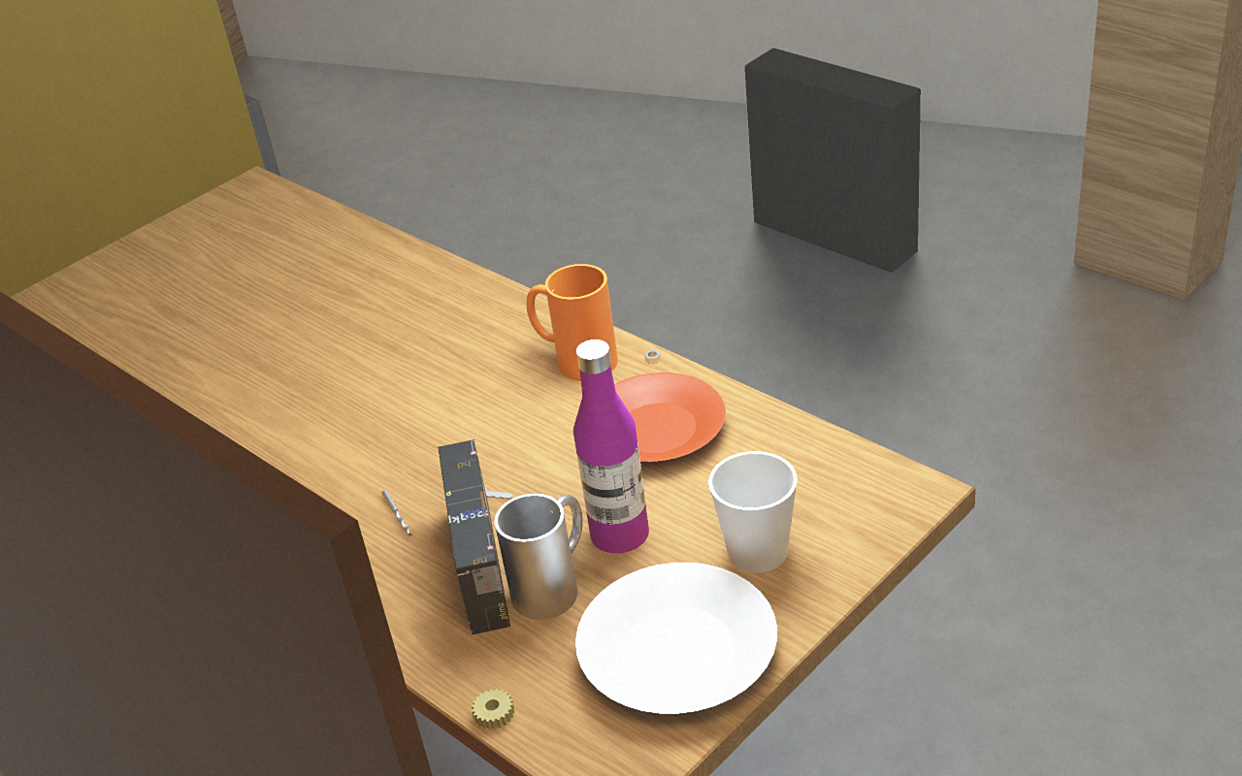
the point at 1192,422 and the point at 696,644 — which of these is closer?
the point at 696,644

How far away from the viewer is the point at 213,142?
214.6 cm

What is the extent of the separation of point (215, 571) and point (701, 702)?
478 mm

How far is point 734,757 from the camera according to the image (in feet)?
7.860

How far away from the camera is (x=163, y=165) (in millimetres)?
2098

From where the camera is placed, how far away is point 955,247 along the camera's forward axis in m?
3.481

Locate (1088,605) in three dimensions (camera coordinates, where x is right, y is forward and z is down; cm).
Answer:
(80.6, 256.8, 37.6)

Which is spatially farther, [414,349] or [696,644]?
[414,349]

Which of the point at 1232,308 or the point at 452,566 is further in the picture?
the point at 1232,308

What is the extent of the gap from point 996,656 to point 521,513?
1.345 m

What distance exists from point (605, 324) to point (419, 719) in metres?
1.108

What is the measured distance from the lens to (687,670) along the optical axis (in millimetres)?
1347

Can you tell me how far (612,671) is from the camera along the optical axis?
4.422 ft

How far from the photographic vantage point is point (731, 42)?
4062mm

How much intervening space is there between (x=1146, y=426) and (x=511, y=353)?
1.635 m

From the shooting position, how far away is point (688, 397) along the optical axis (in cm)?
165.1

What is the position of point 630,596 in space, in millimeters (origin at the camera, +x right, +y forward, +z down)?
(9, 1413, 197)
